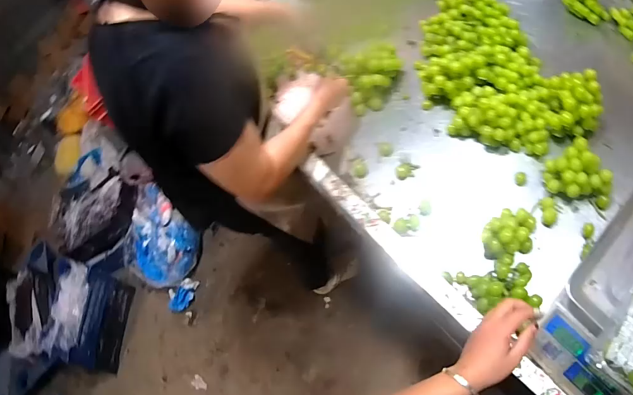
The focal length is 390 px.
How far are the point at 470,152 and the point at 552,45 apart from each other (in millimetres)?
652

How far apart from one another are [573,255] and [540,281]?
3.36 inches

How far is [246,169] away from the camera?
1.928 feet

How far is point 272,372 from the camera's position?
1.422m

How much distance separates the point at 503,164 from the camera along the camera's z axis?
0.691 meters

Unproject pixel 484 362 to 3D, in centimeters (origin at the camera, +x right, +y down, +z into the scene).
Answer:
(18.8, 19.6, 39.0)

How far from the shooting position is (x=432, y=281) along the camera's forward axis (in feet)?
1.859

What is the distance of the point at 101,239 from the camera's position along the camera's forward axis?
1856 mm

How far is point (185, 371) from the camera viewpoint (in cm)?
152.5

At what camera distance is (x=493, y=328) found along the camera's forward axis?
0.407 metres

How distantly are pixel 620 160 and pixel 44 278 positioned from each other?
2721 millimetres

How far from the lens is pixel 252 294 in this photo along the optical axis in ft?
5.384

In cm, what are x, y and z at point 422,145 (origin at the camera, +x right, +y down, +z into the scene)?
(21.5, -10.6, 76.6)

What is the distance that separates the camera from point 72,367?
1.666 m

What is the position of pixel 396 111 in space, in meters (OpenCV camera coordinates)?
(0.175, -0.191, 0.832)
